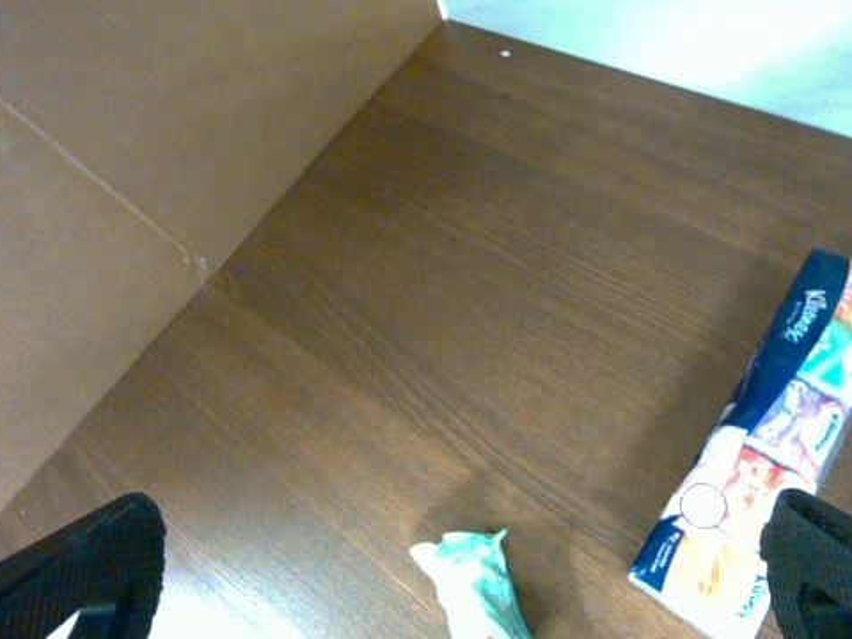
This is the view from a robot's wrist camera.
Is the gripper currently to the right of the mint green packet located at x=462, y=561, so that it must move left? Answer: Yes
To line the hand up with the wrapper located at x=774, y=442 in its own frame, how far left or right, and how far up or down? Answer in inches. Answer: 7.1 in right / 6.0 in down
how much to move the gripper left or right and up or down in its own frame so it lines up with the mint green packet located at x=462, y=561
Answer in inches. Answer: 0.6 in left / 9.2 in down
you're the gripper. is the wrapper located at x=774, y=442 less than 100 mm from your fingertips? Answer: No
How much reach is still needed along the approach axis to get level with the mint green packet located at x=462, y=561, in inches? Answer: Around 7.8 in
